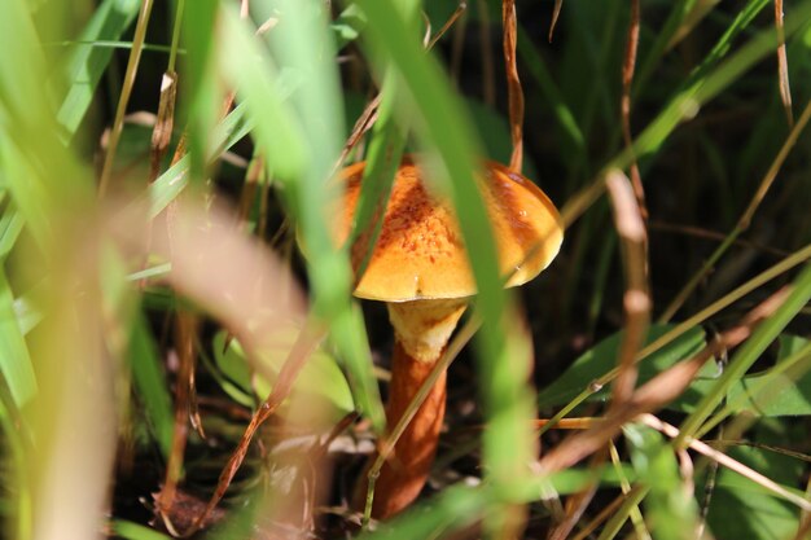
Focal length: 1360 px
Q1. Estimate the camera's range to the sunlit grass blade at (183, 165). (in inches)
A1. 10.8 inches

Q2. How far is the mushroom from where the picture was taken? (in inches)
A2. 11.3 inches

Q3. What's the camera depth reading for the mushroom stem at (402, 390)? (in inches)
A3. 13.7 inches

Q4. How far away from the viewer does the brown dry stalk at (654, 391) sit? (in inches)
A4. 10.0 inches

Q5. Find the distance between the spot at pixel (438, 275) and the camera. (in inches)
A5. 11.4 inches

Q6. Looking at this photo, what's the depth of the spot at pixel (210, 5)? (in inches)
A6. 8.8 inches

